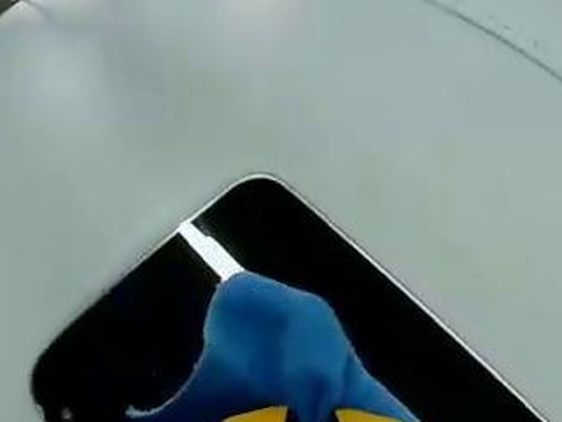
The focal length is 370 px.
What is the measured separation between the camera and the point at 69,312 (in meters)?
0.152

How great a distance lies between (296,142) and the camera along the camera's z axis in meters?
0.193

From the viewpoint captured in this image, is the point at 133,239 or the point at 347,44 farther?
the point at 347,44

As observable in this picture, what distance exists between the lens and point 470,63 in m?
0.223

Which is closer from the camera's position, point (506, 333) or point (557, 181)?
point (506, 333)

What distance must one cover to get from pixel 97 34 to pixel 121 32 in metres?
0.032

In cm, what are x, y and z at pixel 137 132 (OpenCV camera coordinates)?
(-8.7, -4.9, 20.9)

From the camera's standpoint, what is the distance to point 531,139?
187mm

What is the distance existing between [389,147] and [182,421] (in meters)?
0.160

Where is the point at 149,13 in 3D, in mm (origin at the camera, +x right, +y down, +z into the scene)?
(-120, -183, 290)

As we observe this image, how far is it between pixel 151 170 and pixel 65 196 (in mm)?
57

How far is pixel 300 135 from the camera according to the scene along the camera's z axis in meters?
0.196

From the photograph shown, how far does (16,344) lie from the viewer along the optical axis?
5.84 inches

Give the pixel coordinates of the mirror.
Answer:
[116, 359]

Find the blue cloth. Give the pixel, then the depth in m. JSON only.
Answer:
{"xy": [265, 351], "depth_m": 0.113}

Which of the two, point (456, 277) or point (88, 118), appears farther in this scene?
point (88, 118)

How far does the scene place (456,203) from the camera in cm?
16.8

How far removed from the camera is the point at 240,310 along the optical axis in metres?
0.122

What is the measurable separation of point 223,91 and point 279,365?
168mm
